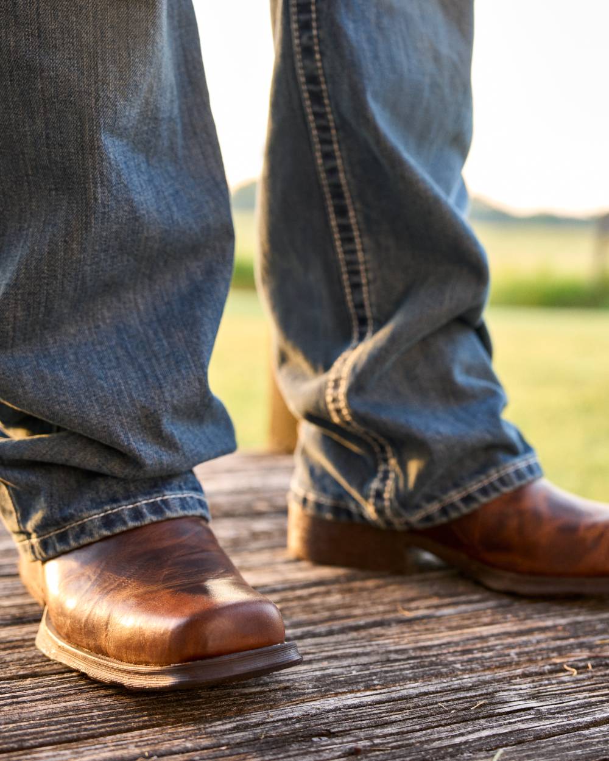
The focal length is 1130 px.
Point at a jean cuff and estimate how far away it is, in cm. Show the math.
Location: (434, 507)
Endpoints: (292, 502), (541, 477)
Size in pixels = sqrt((541 - 292)^2 + (502 - 477)^2) = 250 px
Real size ≈ 17.6 cm
Depth = focal length * real size / size in pixels = 1130 * 17.6 / 250 = 79.6 cm
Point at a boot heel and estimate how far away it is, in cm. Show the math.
Location: (347, 543)
Endpoints: (288, 531), (416, 559)
Size in pixels = sqrt((416 - 288)^2 + (559 - 531)^2) = 131 px
Real size ≈ 9.6 cm
Depth = focal length * real size / size in pixels = 1130 * 9.6 / 131 = 82.8 cm
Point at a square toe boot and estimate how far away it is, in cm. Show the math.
Location: (157, 611)
Endpoints: (27, 586), (296, 648)
Size in pixels = sqrt((296 - 27)^2 + (648 - 586)^2) = 276 px
Real size ≈ 15.3 cm
Depth = focal length * real size / size in pixels = 1130 * 15.3 / 276 = 62.6 cm
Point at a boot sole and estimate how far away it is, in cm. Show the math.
Location: (168, 672)
Endpoints: (36, 645), (298, 663)
Size in pixels = sqrt((298 - 36)^2 + (663 - 645)^2) = 263 px
Real size ≈ 14.1 cm
Depth = focal length * real size / size in pixels = 1130 * 14.1 / 263 = 60.6 cm
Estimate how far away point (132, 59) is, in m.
0.657
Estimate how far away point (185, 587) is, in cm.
62.6
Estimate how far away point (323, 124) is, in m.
0.768
